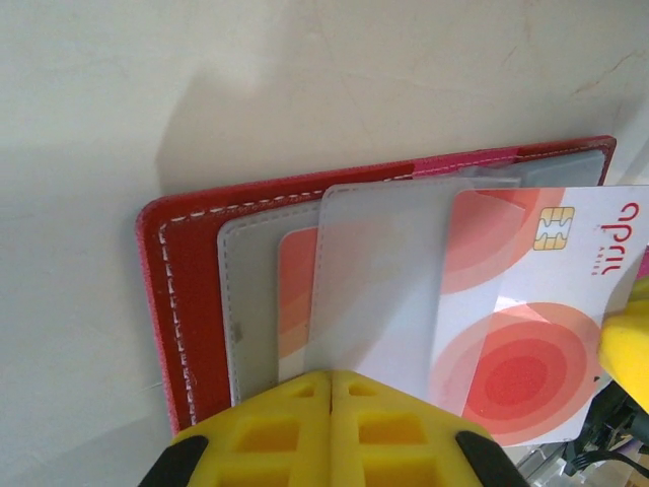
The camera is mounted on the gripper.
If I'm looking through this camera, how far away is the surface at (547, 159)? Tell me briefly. 4.7 in from the camera.
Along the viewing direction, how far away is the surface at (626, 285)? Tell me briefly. 4.2 in.
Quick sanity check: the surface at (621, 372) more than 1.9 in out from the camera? Yes
